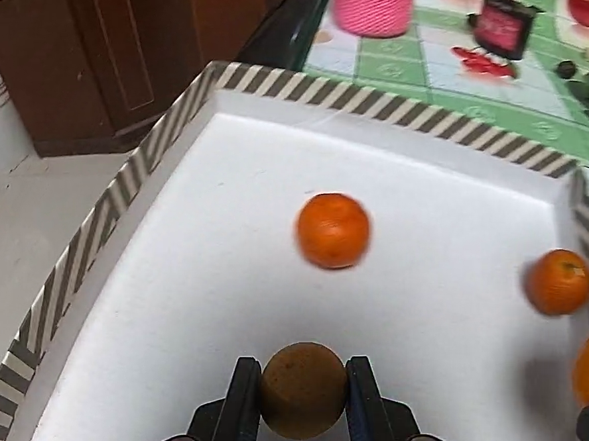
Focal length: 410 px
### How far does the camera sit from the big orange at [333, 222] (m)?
About 0.164 m.

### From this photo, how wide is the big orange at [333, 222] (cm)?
roughly 3.0 cm

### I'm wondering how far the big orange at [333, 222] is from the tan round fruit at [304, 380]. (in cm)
approx 7.6 cm

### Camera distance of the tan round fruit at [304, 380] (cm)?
That's 10.6 cm.

